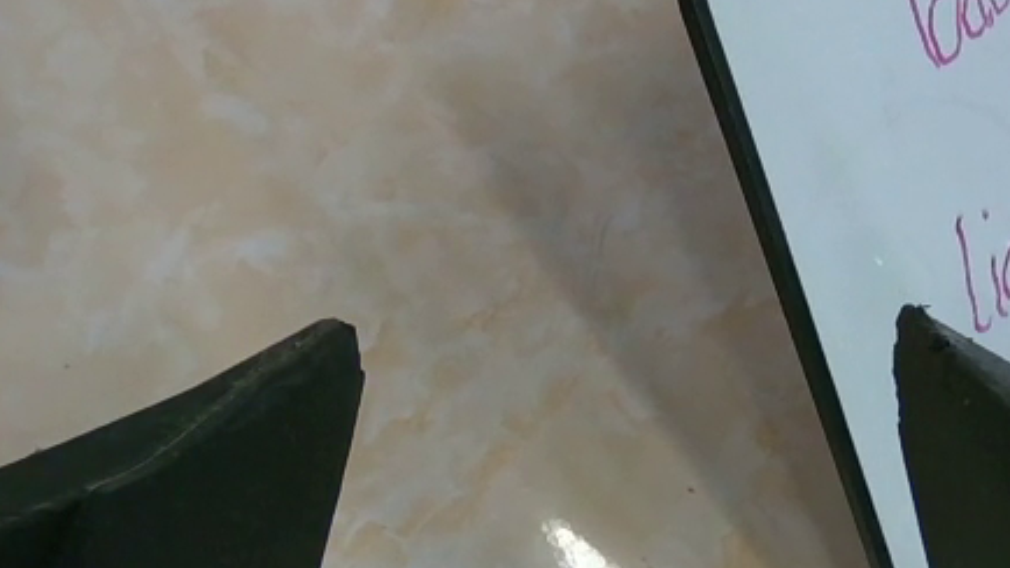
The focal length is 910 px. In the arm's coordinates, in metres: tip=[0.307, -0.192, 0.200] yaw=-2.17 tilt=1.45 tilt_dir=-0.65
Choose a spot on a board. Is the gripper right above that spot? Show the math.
Board: at (992, 24)
Where the gripper would land: (426, 565)
Gap right in the image ~ 0.141 m
Gap up in the image ~ 0.151 m
Image right, in the arm's axes = (cos(yaw), sin(yaw)) = (cos(-2.17), sin(-2.17)) = (-0.564, -0.826)
Image up, in the arm's axes = (-sin(yaw), cos(yaw)) = (0.826, -0.564)
Move = gap right * image right + gap up * image up = 0.141 * (-0.564, -0.826) + 0.151 * (0.826, -0.564) = (0.045, -0.202) m
Goal = tip + move = (0.307, -0.192) + (0.045, -0.202) = (0.352, -0.394) m
Length of the move = sqrt(0.045**2 + (-0.202)**2) = 0.207 m
Lined up (within 0.02 m)? 0.207 >= 0.02, so no
